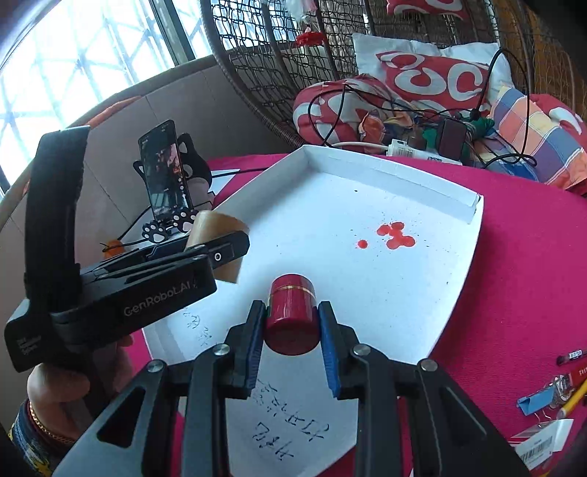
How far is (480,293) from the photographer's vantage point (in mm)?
142

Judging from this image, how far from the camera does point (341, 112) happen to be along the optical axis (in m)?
0.337

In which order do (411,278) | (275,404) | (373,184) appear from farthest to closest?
1. (373,184)
2. (411,278)
3. (275,404)

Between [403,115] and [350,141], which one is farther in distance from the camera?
[403,115]

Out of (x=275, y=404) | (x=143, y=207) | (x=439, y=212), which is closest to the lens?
(x=275, y=404)

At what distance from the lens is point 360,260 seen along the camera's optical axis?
0.668 feet

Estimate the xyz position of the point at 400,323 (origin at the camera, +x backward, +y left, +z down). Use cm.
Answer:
(-15.4, -8.5, 5.9)

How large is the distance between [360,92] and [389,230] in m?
0.338

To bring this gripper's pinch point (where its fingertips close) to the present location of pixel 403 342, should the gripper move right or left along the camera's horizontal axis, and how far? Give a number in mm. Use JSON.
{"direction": "right", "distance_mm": 83}

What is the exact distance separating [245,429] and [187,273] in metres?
0.133

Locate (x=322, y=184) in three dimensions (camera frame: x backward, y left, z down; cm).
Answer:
(-29.7, -4.2, -8.5)

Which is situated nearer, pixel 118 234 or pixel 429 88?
pixel 118 234

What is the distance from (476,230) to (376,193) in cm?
13.6

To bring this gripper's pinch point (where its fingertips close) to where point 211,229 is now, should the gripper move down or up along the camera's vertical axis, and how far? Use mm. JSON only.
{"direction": "up", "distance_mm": 49}

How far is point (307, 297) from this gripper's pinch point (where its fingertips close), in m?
0.020

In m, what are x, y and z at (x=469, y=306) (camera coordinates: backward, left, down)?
(-0.140, -0.149, 0.049)

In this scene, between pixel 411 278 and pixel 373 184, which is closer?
pixel 411 278

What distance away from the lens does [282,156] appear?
0.390m

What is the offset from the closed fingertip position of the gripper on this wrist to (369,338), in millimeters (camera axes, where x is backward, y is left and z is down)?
(-26, -59, 33)

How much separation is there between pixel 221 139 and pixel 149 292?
0.608 meters

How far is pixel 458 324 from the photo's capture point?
0.136 meters

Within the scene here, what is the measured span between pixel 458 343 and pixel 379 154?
1.030 ft

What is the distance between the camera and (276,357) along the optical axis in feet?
0.543

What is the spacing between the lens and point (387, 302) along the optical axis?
0.169m

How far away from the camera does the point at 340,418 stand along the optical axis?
0.122m

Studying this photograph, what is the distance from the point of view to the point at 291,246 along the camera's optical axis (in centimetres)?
24.0
